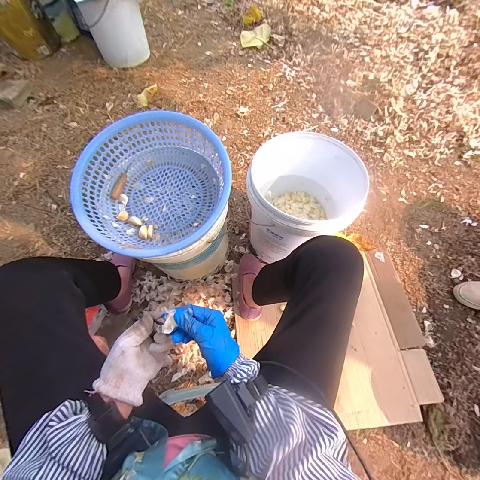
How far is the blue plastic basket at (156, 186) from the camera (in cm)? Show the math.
Opposite edges: (70, 183), (231, 183)
Real size ≈ 38.3 cm
Size in the image = 231 − 70 = 161 px
Focal length ≈ 240 px
Depth = focal length × real size ÷ size in the image = 240 × 38.3 ÷ 161 = 57.1 cm
